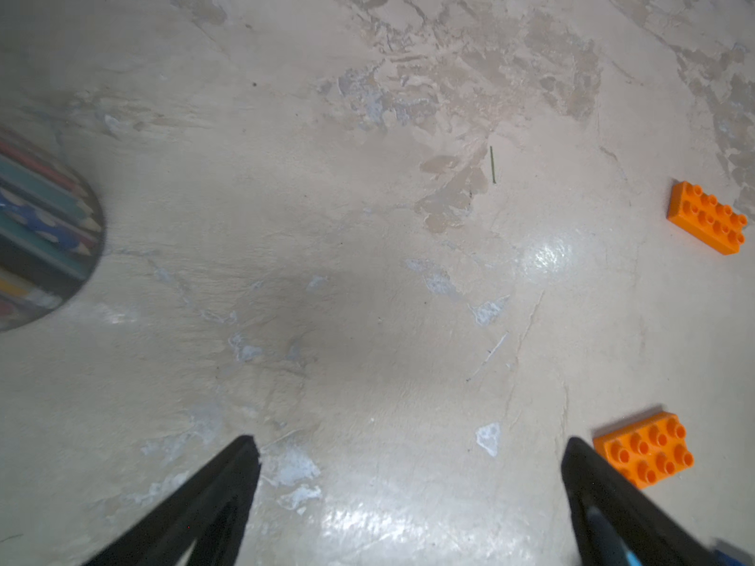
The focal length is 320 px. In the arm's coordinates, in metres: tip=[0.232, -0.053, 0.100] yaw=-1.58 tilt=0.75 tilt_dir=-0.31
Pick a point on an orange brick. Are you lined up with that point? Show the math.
Orange brick: at (708, 219)
Going straight down, the gripper lands at: (372, 409)
Offset right in the picture ≈ 0.263 m
Offset up in the picture ≈ 0.125 m
Picture right, in the arm's axes = (cos(yaw), sin(yaw)) = (cos(-1.58), sin(-1.58)) = (-0.009, -1.000)
Picture up, in the arm's axes = (-sin(yaw), cos(yaw)) = (1.000, -0.009)
Move = offset right × picture right + offset up × picture up = 0.263 × (-0.009, -1.000) + 0.125 × (1.000, -0.009) = (0.123, -0.264) m
Target = tip + move = (0.232, -0.053) + (0.123, -0.264) = (0.355, -0.317) m
Length of the move = √(0.123² + (-0.264)²) = 0.291 m
Lined up (within 0.02 m)? 0.291 ≥ 0.02, so no
